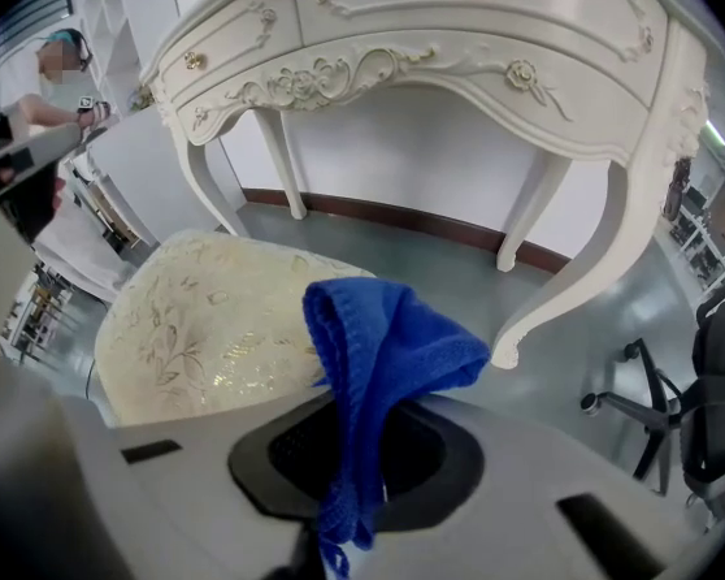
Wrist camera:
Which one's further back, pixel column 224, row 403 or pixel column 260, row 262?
pixel column 260, row 262
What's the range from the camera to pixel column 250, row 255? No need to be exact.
181 mm
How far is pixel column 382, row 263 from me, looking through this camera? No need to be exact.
754 mm
